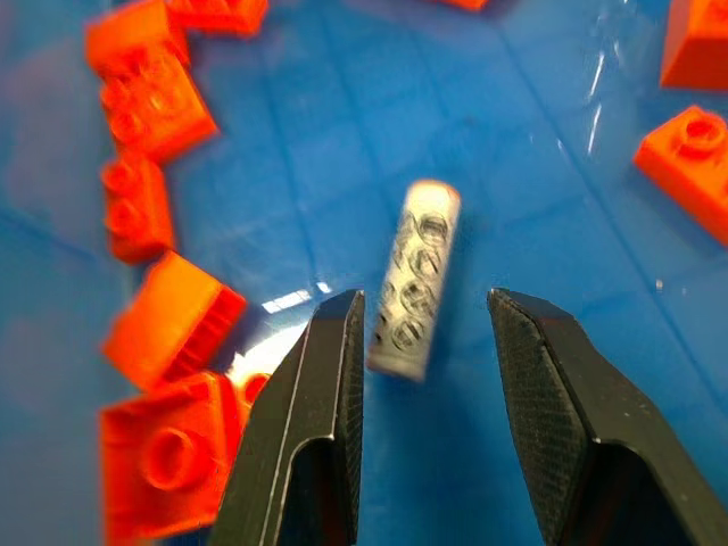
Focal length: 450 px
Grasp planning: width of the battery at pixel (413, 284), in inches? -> 0.6 inches
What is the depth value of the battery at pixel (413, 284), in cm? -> 11.4 centimeters
